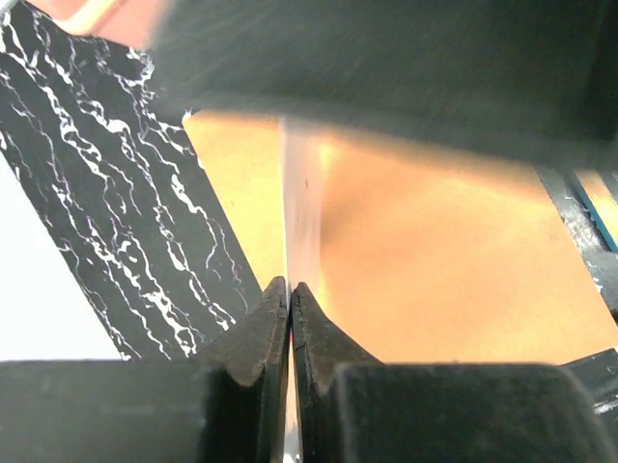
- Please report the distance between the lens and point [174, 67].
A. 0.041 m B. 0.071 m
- B.
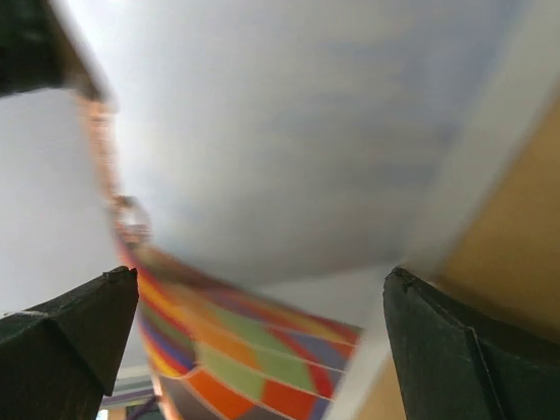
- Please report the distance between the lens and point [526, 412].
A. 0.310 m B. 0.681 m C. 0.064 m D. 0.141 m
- C.
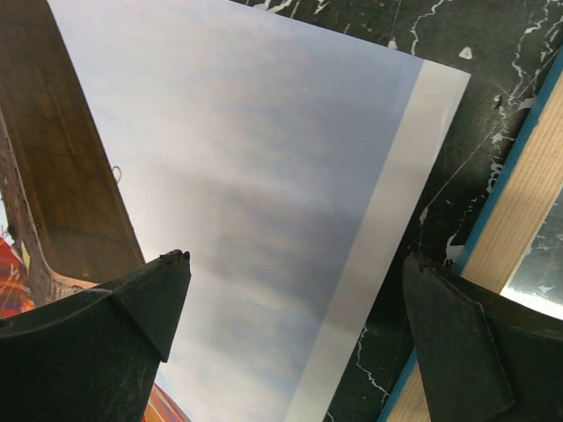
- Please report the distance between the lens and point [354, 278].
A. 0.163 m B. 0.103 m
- A.
